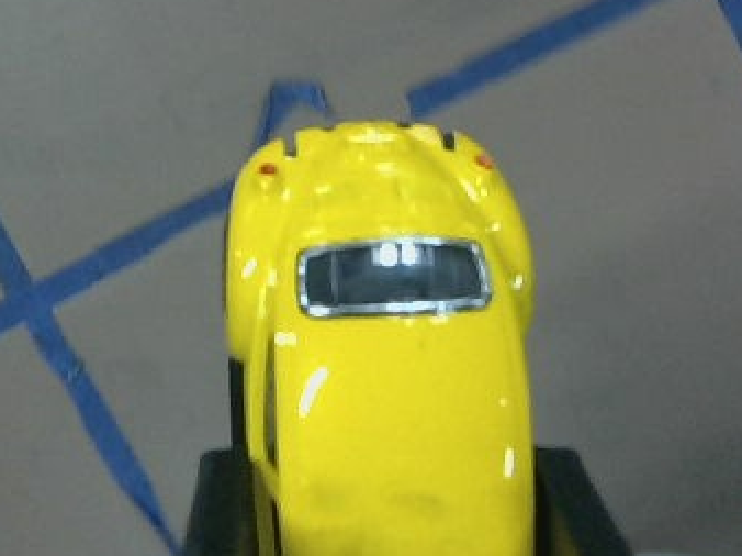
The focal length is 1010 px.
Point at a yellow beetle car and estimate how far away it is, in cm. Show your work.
Pixel: (380, 264)
Opposite edges: (241, 401), (527, 394)
Size in pixels = √((527 - 241)² + (401 - 394)²) = 286 px
Actual size ≈ 4.0 cm
Depth = focal length × actual size / size in pixels = 1010 × 4.0 / 286 = 14.1 cm
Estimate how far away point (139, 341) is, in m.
0.324
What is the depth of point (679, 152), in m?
0.317
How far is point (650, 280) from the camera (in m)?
0.322
